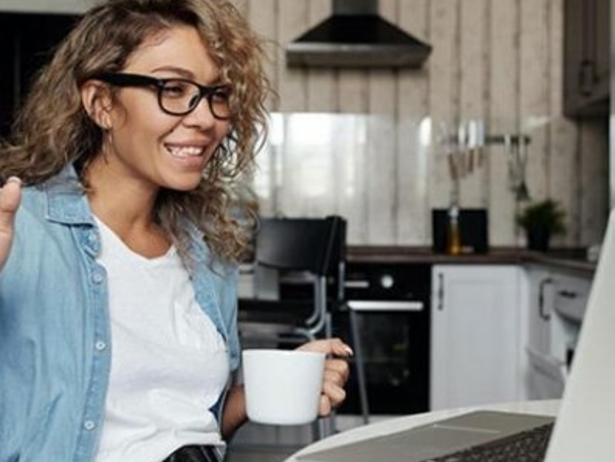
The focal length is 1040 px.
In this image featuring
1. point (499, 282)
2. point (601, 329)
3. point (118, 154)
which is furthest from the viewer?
point (499, 282)

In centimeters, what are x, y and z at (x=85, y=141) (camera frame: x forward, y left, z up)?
(132, 28, 11)

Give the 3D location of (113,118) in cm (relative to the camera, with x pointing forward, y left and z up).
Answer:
(124, 23, 13)

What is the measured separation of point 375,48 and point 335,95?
510 millimetres

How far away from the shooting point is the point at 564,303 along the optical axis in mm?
3546

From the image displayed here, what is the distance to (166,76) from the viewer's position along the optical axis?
1.22 metres

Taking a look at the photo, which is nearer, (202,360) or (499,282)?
(202,360)

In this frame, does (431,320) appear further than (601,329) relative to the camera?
Yes

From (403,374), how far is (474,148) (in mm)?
1196

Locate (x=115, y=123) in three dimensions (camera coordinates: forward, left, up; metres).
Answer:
(1.24, 0.23, 0.13)

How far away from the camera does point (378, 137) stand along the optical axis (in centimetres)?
491

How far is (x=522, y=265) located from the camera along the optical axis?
423cm

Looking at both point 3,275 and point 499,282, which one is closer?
point 3,275

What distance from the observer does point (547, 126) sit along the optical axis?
4875mm

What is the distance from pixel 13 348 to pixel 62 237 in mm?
136

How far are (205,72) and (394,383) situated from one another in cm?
315

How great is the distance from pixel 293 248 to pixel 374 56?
1364 mm

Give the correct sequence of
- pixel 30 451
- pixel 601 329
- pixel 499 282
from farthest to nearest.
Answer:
pixel 499 282 → pixel 30 451 → pixel 601 329

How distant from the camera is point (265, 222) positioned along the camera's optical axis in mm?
3616

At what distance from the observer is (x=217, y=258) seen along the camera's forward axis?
1370 millimetres

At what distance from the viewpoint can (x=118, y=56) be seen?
1.24 meters

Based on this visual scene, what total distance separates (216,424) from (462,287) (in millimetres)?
3094

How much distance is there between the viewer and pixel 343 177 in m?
4.91
